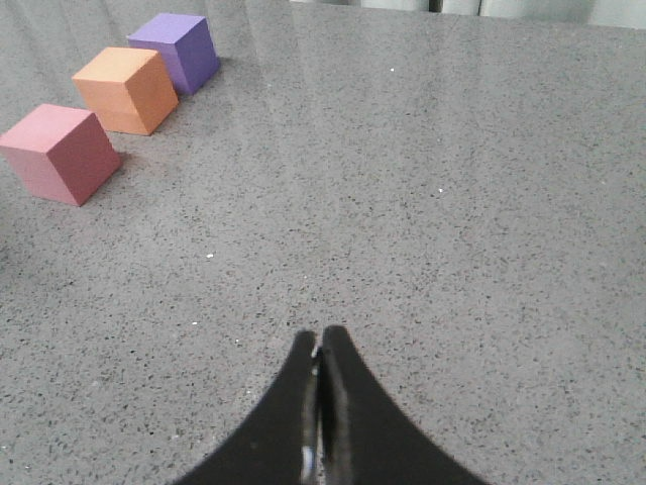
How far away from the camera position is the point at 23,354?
0.337 metres

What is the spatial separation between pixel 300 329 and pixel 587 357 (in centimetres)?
17.2

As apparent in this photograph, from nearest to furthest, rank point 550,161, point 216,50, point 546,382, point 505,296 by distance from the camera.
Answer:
point 546,382
point 505,296
point 550,161
point 216,50

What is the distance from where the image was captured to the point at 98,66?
481 mm

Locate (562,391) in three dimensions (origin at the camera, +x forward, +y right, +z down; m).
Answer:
(0.279, 0.135, 0.089)

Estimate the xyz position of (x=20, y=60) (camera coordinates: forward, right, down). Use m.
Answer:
(0.650, -0.388, -0.221)

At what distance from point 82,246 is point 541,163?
0.376 metres

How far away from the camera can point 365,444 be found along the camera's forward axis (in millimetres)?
70

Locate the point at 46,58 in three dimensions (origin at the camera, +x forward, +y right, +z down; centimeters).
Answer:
(64.5, -35.1, -22.2)

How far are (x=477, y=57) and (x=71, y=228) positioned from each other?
1.406 ft

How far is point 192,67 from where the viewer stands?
0.529 metres

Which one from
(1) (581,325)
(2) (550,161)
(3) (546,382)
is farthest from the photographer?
(2) (550,161)

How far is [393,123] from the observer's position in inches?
18.30

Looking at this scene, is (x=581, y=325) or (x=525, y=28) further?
(x=525, y=28)

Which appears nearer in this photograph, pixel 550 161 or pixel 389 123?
pixel 550 161

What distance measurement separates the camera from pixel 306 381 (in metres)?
0.089

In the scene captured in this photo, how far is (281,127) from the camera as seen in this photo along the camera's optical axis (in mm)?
482

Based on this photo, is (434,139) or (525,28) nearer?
(434,139)

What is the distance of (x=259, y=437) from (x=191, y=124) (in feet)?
1.530

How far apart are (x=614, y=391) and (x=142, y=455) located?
0.865ft

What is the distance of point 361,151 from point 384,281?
146 millimetres

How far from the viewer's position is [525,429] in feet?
0.876

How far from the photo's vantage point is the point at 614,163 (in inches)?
15.59
